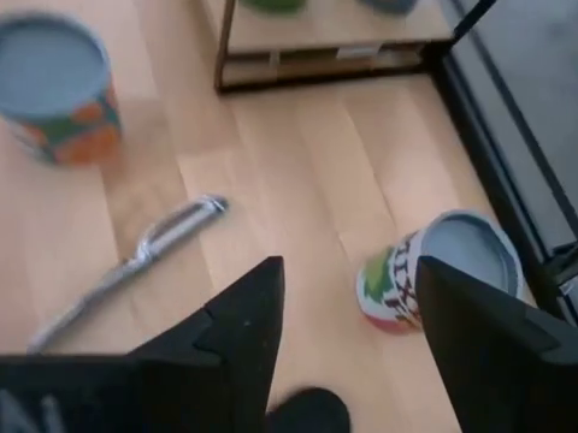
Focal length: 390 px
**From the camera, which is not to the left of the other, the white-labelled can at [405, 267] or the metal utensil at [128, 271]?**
the white-labelled can

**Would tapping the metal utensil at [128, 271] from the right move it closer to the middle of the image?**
no

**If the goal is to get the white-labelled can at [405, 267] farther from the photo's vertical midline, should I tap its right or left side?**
left

